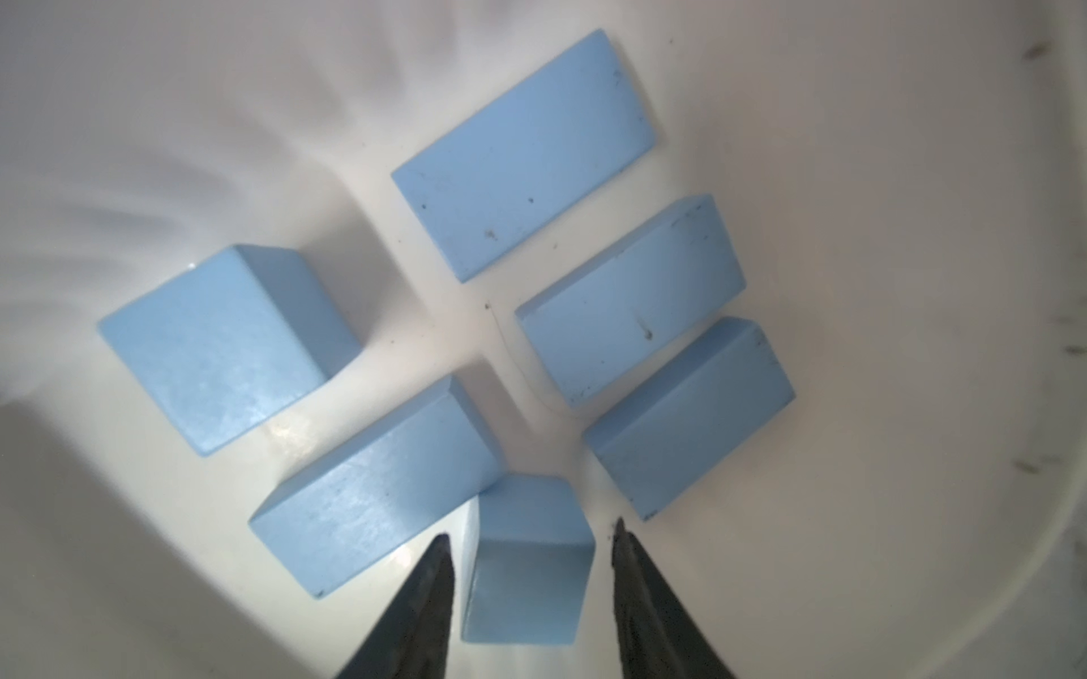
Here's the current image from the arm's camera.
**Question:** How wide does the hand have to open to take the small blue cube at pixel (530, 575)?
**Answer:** 28 millimeters

